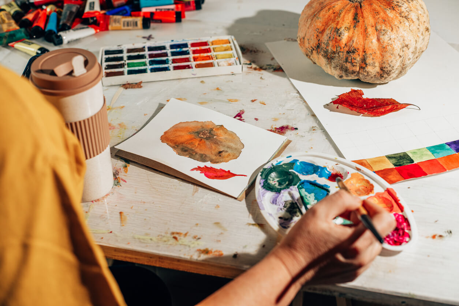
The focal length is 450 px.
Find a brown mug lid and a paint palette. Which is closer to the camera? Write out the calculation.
Brown mug lid: at (62, 73), depth ≈ 51.7 cm
Paint palette: at (321, 183), depth ≈ 65.7 cm
Comparison: 51.7 < 65.7
Closer: brown mug lid
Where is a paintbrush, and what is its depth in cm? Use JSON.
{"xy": [361, 213], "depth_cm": 53.8}
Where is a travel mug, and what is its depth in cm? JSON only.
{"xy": [79, 108], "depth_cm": 53.4}
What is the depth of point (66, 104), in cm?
52.4
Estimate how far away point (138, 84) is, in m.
0.874
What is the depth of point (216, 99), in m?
0.844
